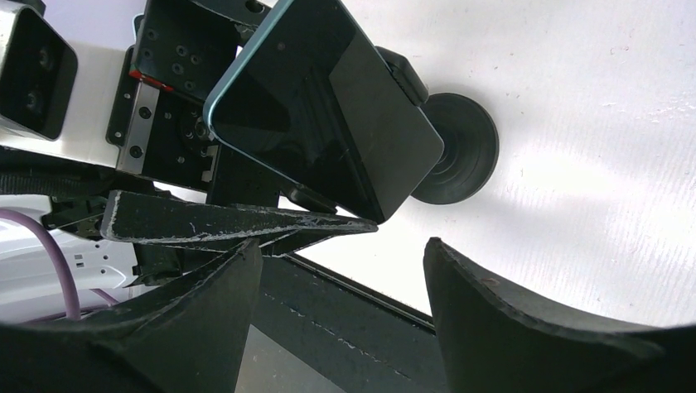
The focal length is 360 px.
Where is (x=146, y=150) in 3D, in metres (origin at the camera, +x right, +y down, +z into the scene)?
(-0.101, -0.023, 0.179)

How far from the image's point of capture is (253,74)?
0.463 feet

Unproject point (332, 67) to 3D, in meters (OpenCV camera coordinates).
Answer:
(-0.007, -0.056, 0.156)

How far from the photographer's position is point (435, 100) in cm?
37.1

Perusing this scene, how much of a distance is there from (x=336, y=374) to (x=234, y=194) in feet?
1.153

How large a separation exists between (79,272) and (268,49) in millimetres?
450

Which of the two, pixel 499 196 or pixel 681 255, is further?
pixel 499 196

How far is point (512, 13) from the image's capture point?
1.089 feet

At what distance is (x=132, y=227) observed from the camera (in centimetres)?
15.4

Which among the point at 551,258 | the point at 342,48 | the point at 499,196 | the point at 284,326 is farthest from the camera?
the point at 284,326

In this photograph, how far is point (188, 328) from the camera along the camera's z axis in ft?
0.257

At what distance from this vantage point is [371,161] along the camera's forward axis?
7.62 inches

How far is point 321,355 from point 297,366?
5.7cm

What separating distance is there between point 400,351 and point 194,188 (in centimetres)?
31.5

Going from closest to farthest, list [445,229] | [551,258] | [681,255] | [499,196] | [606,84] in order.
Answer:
[681,255]
[606,84]
[551,258]
[499,196]
[445,229]

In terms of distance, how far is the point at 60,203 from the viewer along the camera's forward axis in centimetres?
24.6

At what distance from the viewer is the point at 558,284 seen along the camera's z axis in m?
0.317

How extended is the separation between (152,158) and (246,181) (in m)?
0.053

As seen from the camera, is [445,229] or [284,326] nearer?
[445,229]

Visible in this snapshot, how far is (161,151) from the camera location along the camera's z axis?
0.188 meters

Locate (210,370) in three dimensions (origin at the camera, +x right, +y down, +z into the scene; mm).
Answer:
(-35, 44, 90)

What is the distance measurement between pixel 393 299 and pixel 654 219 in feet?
0.835

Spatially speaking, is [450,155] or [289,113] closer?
[289,113]
